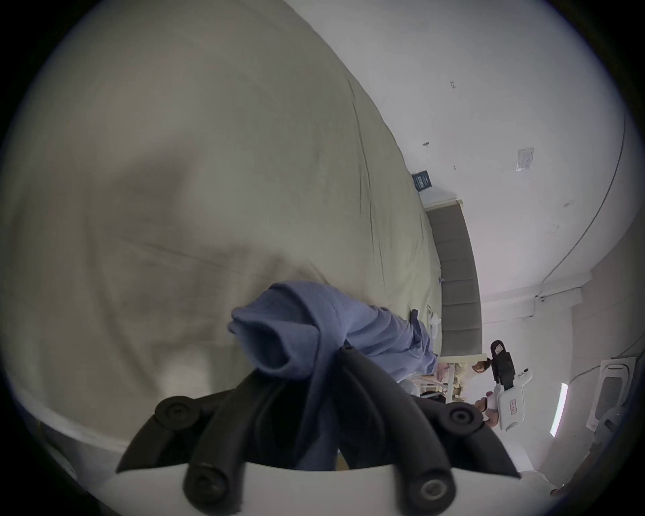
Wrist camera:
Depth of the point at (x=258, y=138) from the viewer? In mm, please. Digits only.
155
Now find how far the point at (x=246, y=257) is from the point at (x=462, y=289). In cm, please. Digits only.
130.5
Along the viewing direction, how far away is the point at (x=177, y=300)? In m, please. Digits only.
0.092
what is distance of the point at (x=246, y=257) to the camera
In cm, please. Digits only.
13.7
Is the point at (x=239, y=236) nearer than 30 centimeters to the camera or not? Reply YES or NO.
YES
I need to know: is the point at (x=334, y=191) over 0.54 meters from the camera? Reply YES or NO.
NO
